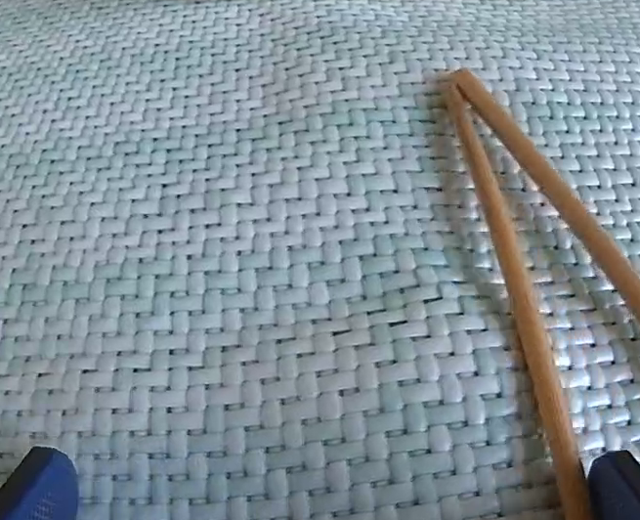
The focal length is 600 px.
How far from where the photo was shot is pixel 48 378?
0.400ft

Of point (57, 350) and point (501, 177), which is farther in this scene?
point (501, 177)

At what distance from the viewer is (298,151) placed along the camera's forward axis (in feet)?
0.519

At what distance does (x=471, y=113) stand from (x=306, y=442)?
0.337 ft

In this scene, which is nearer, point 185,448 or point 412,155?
point 185,448

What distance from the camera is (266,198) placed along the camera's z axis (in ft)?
0.489

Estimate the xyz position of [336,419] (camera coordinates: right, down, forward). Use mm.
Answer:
(3, 31, 116)

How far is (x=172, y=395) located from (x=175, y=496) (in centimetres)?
2.1

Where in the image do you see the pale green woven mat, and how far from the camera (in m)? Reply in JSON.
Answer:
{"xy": [42, 225], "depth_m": 0.147}

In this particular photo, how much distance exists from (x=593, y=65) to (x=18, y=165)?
0.185 meters

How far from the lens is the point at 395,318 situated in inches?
5.08

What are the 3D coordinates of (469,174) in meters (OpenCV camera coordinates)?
(0.038, -0.022, 0.152)

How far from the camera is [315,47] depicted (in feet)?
0.603

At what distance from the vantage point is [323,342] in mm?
126

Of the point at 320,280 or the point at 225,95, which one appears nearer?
the point at 320,280

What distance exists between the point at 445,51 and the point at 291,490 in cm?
13.9

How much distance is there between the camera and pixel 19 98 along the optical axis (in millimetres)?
178

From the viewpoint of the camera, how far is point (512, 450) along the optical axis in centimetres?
11.1
